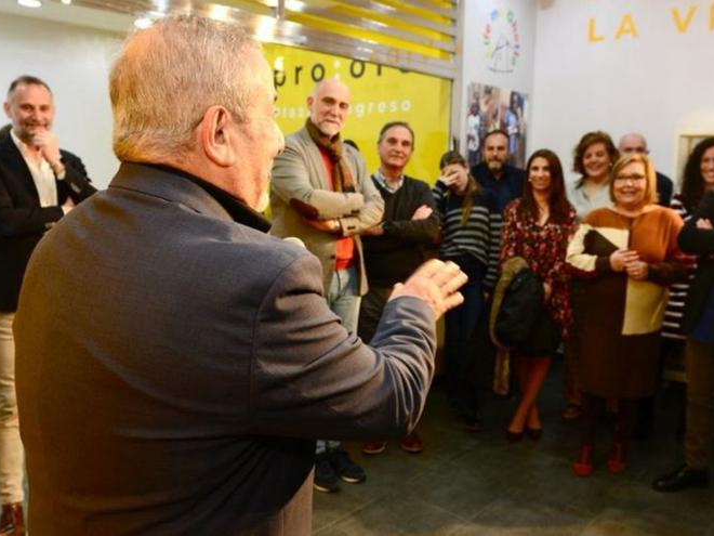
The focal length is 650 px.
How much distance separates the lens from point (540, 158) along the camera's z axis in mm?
3427

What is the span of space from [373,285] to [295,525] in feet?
8.16

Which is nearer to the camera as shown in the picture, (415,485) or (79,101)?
(415,485)

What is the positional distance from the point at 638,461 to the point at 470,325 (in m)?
1.18

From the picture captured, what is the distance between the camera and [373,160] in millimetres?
4681

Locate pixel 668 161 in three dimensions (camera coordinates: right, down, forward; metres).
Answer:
(2.31, -0.79, 4.71)

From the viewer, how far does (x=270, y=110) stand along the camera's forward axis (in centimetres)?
99

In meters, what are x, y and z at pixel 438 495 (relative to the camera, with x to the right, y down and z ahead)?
(0.38, 1.04, 2.98)

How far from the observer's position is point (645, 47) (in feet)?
15.4

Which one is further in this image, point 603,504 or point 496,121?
point 496,121

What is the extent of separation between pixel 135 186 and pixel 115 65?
0.63 feet

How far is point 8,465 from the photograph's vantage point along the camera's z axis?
2.57m

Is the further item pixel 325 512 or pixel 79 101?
pixel 79 101

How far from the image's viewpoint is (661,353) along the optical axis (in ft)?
13.2

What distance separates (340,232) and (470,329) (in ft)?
4.32

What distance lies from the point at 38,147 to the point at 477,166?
98.9 inches

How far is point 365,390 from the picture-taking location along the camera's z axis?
901 mm

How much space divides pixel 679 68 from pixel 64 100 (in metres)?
4.65

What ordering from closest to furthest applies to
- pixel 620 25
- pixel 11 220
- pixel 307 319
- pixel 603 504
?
pixel 307 319 < pixel 11 220 < pixel 603 504 < pixel 620 25

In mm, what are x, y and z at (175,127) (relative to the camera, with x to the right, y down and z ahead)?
(-250, -195, 923)

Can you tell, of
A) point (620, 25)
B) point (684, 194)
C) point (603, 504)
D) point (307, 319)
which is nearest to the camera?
point (307, 319)

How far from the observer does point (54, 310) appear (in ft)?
2.98

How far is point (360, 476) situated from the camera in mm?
3110
